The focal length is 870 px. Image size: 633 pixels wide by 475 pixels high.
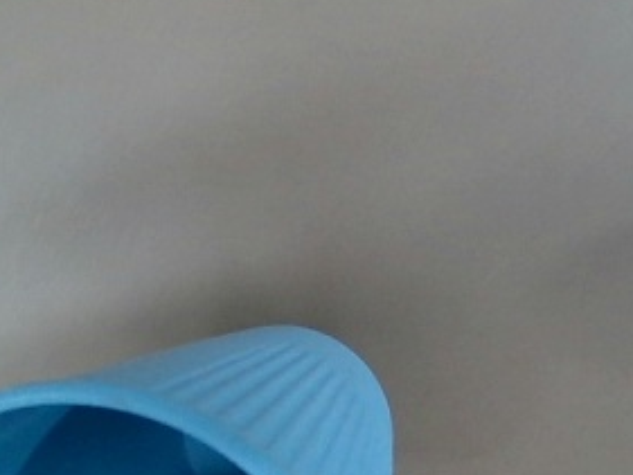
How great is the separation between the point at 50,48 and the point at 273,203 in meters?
0.134

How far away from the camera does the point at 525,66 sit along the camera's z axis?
396 mm

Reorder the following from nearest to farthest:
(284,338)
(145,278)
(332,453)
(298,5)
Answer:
1. (332,453)
2. (284,338)
3. (298,5)
4. (145,278)

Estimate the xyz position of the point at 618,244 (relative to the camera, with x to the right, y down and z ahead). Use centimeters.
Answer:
(14.2, 0.3, 39.7)

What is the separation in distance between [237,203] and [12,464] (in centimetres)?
26.4

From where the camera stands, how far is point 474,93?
40.3 centimetres

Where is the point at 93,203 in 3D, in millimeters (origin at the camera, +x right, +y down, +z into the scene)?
(-109, -17, 450)

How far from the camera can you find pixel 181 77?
0.432m

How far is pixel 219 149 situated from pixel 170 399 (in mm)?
304

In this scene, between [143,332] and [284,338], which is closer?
[284,338]

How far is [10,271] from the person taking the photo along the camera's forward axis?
1.523ft

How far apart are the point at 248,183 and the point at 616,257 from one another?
18.0 cm

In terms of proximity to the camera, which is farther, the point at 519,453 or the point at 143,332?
the point at 143,332

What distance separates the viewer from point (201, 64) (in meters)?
0.429

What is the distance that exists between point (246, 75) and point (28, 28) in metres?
0.112

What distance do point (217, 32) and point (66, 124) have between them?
0.089 meters

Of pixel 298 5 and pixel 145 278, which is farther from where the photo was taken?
pixel 145 278

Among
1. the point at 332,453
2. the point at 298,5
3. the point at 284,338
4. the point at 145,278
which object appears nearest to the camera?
the point at 332,453

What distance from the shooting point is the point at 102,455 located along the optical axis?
0.666 ft

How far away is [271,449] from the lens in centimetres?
13.3

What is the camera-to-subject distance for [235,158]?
0.432 metres

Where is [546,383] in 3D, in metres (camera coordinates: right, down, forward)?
(0.111, 0.071, 0.412)

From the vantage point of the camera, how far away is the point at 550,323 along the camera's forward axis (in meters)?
0.408
